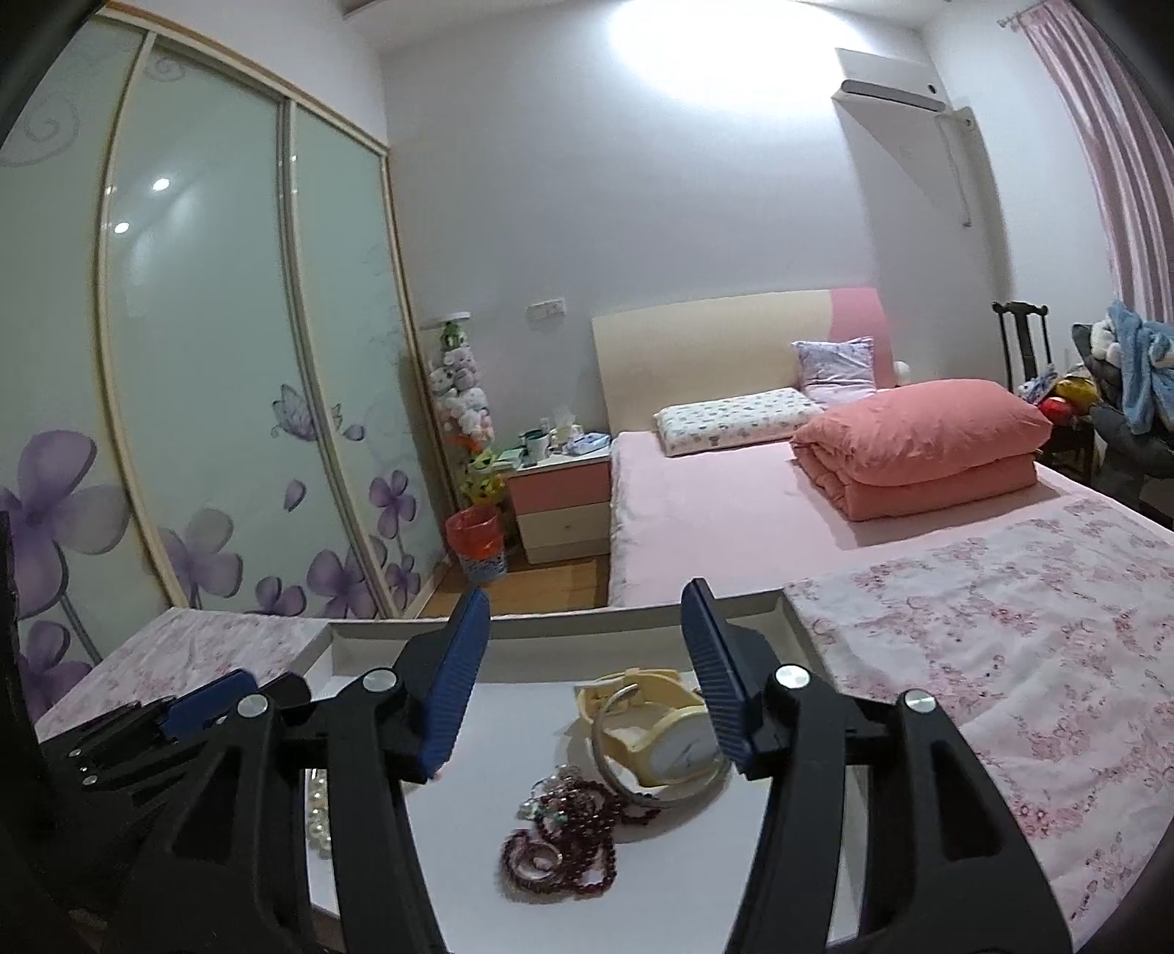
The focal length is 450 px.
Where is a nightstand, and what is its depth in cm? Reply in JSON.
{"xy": [560, 498], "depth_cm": 192.2}
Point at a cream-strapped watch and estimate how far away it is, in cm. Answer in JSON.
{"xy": [679, 750], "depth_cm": 16.3}
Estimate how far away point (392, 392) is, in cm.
187.5
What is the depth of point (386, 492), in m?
1.713
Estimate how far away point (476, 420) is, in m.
2.009
